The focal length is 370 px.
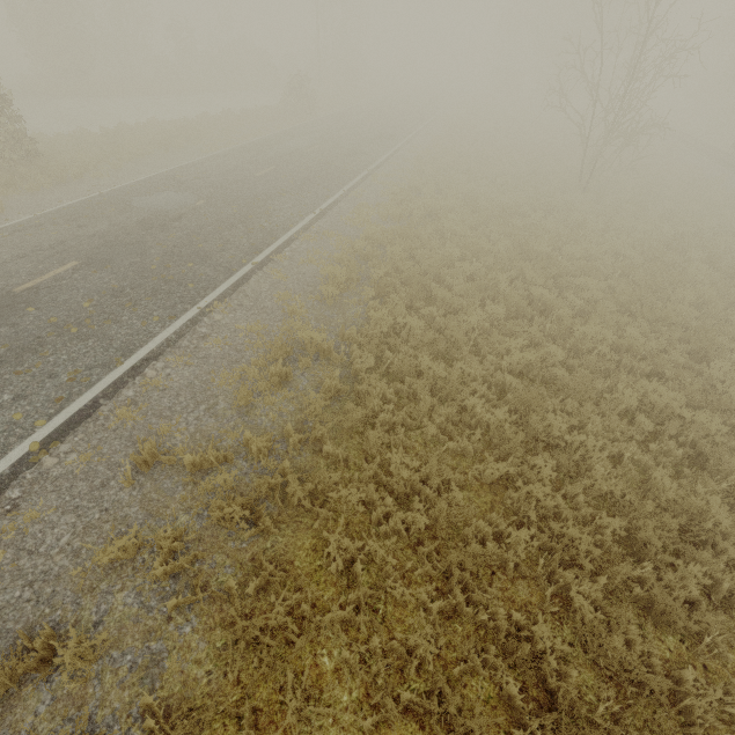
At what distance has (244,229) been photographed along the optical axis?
1145 cm

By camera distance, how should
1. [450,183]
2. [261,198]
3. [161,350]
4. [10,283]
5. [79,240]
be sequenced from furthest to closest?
[450,183]
[261,198]
[79,240]
[10,283]
[161,350]

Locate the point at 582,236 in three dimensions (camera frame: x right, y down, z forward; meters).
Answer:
(8.11, -4.93, 13.98)

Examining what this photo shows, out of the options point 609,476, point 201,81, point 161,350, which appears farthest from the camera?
point 201,81

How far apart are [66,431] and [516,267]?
36.6 ft

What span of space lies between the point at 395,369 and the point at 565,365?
391cm

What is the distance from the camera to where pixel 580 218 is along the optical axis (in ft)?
47.1

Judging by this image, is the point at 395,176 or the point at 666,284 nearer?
the point at 666,284

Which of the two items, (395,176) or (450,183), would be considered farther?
(395,176)

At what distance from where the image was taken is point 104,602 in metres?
4.21

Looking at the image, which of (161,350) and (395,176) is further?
(395,176)

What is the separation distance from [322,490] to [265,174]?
14.6 m

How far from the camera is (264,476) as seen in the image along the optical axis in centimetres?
512

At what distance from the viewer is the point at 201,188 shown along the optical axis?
13.7 meters

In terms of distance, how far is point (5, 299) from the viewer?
25.5 feet

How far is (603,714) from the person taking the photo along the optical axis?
399 cm

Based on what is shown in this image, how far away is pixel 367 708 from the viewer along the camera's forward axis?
152 inches

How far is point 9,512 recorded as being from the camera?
4.84 m

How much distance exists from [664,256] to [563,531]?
11941 millimetres

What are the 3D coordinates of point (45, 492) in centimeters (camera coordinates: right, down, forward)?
(-443, 172, 509)

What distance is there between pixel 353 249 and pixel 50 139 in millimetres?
16728
